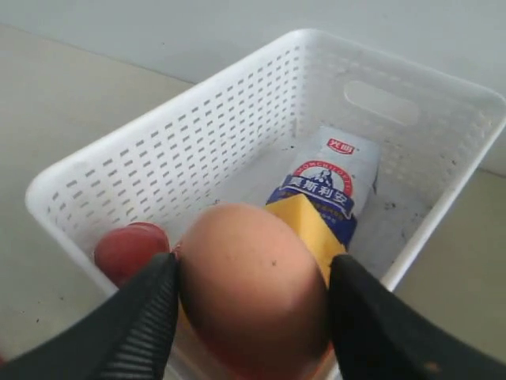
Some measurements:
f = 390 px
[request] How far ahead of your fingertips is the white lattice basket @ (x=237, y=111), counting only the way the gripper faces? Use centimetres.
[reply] 15
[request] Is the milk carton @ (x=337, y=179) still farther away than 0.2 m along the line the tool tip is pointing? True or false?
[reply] false
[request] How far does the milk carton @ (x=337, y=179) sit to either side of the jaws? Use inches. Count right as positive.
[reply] 2
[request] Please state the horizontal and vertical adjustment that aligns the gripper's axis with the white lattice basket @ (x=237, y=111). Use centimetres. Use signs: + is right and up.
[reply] (-1, 2)
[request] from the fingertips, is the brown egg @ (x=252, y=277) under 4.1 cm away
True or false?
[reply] true
